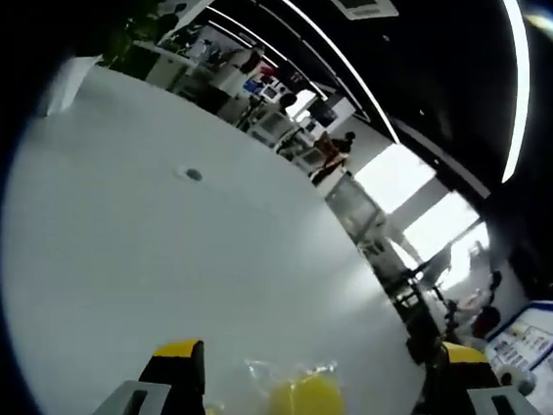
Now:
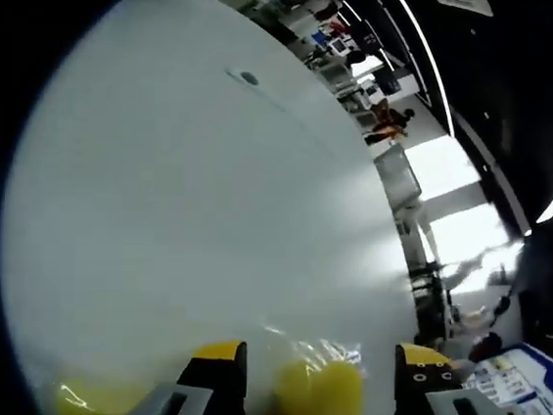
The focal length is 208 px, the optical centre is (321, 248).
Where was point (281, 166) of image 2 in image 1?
[243, 247]
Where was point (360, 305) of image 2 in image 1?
[338, 332]
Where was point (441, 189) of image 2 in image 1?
[403, 196]
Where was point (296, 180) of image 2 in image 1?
[257, 253]
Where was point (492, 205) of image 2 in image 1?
[455, 191]
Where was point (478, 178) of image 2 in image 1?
[433, 173]
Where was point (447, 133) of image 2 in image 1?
[392, 141]
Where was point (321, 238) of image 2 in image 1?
[289, 291]
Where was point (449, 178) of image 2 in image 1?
[407, 183]
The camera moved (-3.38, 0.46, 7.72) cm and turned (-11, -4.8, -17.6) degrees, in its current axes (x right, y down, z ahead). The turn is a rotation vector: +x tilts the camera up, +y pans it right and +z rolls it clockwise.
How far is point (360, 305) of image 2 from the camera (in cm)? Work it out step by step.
Match in image 1: (338, 332)
Lens distortion: too large to triangulate
Depth: about 29.9 cm
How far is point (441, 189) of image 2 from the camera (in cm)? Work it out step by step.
Match in image 1: (403, 196)
Lens distortion: too large to triangulate
Depth: about 429.7 cm
